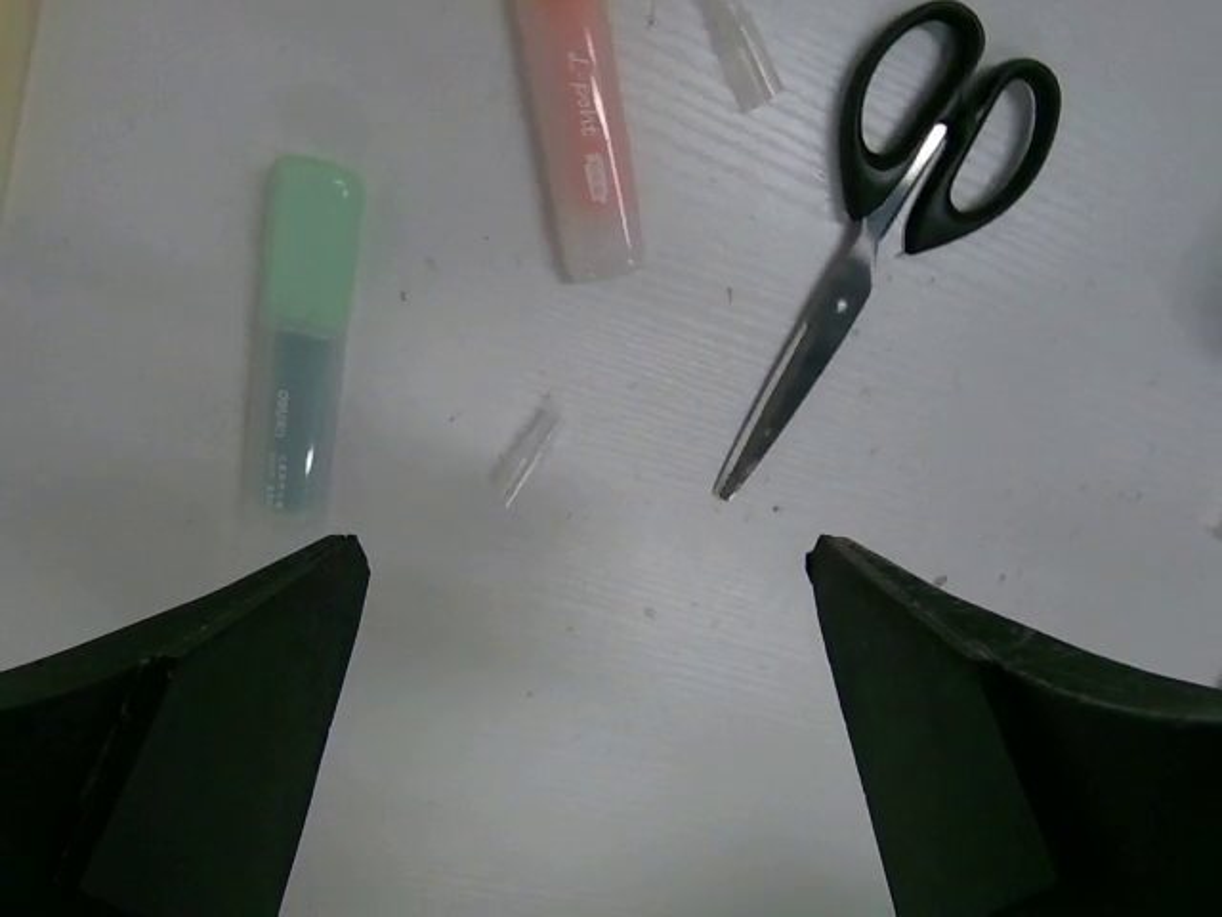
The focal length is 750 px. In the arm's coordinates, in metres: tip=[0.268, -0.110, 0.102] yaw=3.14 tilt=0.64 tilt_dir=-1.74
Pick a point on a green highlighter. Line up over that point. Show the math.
Green highlighter: at (306, 327)
Where the gripper would land: (562, 447)
Error right in the picture ≈ -0.069 m
Error up in the picture ≈ 0.040 m
Picture right, in the arm's axes = (cos(yaw), sin(yaw)) = (cos(3.14), sin(3.14)) = (-1.000, 0.002)
Picture up, in the arm's axes = (-sin(yaw), cos(yaw)) = (-0.002, -1.000)
Move = error right · picture right + error up · picture up = -0.069 · (-1.000, 0.002) + 0.040 · (-0.002, -1.000) = (0.069, -0.040) m
Goal = tip + move = (0.268, -0.110) + (0.069, -0.040) = (0.337, -0.150) m
Length of the move = √(0.069² + (-0.040)²) = 0.080 m
Lined up to begin with (within 0.02 m)? 0.080 ≥ 0.02, so no
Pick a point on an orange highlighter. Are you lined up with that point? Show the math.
Orange highlighter: at (577, 134)
Where the gripper would land: (562, 447)
Error right in the picture ≈ 0.006 m
Error up in the picture ≈ 0.090 m
Picture right, in the arm's axes = (cos(yaw), sin(yaw)) = (cos(3.14), sin(3.14)) = (-1.000, 0.002)
Picture up, in the arm's axes = (-sin(yaw), cos(yaw)) = (-0.002, -1.000)
Move = error right · picture right + error up · picture up = 0.006 · (-1.000, 0.002) + 0.090 · (-0.002, -1.000) = (-0.006, -0.090) m
Goal = tip + move = (0.268, -0.110) + (-0.006, -0.090) = (0.262, -0.200) m
Length of the move = √((-0.006)² + (-0.090)²) = 0.090 m
Lined up (within 0.02 m)? 0.090 ≥ 0.02, so no
